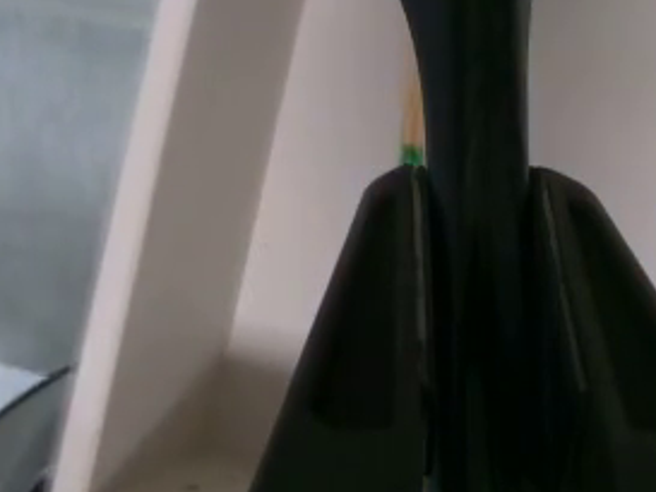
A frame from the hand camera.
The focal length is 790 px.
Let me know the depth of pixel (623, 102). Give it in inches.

19.0

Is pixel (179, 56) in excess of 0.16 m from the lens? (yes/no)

yes

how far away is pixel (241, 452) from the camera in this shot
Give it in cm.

51.3

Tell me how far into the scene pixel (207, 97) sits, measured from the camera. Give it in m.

0.408

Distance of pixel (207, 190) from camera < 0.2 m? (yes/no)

no

